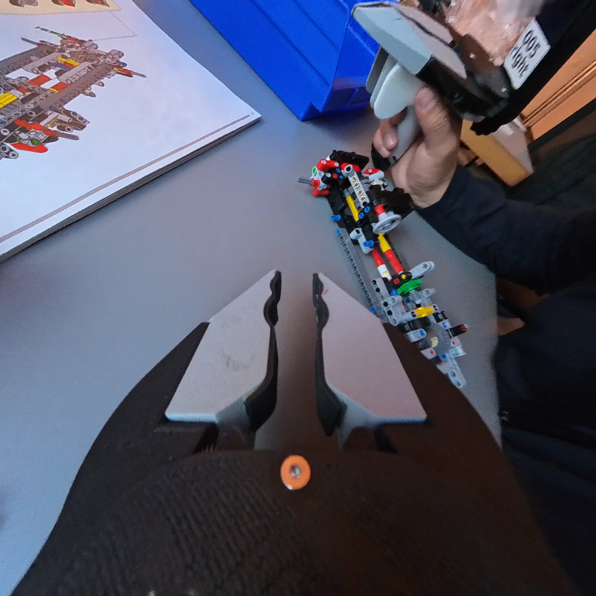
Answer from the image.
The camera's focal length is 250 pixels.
Question: Find the distance between the point at (x=82, y=290) and the camera. Answer in a sentence.
Answer: From the lens, the point at (x=82, y=290) is about 132 millimeters away.

Question: Verify: the point at (x=559, y=119) has smaller depth from the camera than the point at (x=327, y=202). Reply YES or NO.
Answer: NO

Question: The point at (x=164, y=584) from the point at (x=82, y=290), distance? Answer in a sentence.
Answer: The point at (x=82, y=290) lies at a distance from the point at (x=164, y=584) of about 141 millimeters.

Question: Please tell me the depth of the point at (x=336, y=135) as seen from the camera. Answer in a sentence.
Answer: From where the picture was taken, the point at (x=336, y=135) is about 324 millimeters away.

Question: Please estimate how far the point at (x=559, y=119) lies from the point at (x=535, y=326). Answer in a sentence.
Answer: The point at (x=535, y=326) lies at a distance from the point at (x=559, y=119) of about 4922 millimeters.

Question: What's the range from the camera to the point at (x=164, y=584)? Answer in a sentence.
Answer: The point at (x=164, y=584) lies at roughly 38 millimeters from the camera.

Question: Given 600 millimeters, is the point at (x=282, y=136) nearer the camera than that? Reply YES or NO.
Answer: YES

